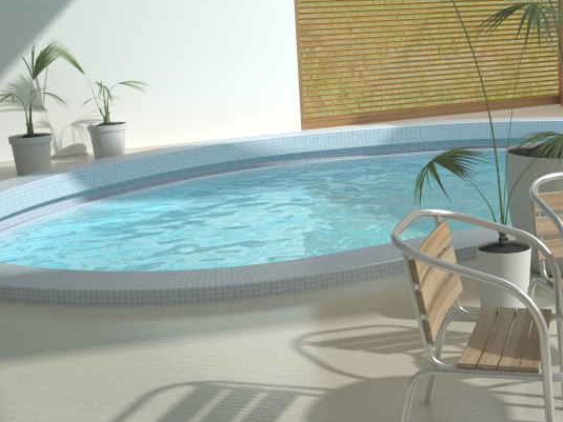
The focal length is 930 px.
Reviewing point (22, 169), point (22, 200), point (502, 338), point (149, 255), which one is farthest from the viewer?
point (22, 169)

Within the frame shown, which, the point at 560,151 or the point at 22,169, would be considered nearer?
the point at 560,151

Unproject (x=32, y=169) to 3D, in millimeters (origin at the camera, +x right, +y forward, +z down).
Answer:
(-2423, 9315, -403)

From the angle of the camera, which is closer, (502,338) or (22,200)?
(502,338)

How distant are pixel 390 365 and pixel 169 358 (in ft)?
3.09

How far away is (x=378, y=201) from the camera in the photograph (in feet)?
27.3

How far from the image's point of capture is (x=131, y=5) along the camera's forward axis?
1047cm

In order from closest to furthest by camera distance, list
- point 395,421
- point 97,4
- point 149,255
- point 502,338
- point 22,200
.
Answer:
point 502,338 → point 395,421 → point 149,255 → point 22,200 → point 97,4

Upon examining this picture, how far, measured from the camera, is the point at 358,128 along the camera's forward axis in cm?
1090

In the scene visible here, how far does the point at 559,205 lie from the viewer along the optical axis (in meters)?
3.55

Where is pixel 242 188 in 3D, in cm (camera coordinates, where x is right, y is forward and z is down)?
(-38, 934, -22)

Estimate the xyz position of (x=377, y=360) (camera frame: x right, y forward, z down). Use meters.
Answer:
(0.39, 3.78, 0.61)

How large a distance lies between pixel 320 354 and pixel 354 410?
0.60 m

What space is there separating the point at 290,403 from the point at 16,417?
3.28ft

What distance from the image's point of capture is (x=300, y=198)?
28.4 feet

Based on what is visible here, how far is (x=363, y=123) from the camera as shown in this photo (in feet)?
39.4

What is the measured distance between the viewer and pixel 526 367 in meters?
2.63

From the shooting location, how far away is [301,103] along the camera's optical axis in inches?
458

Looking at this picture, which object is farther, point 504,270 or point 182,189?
point 182,189

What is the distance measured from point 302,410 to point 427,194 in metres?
5.37

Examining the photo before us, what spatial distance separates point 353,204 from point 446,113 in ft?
15.4

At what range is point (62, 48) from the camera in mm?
10276

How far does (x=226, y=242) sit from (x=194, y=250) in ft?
1.00
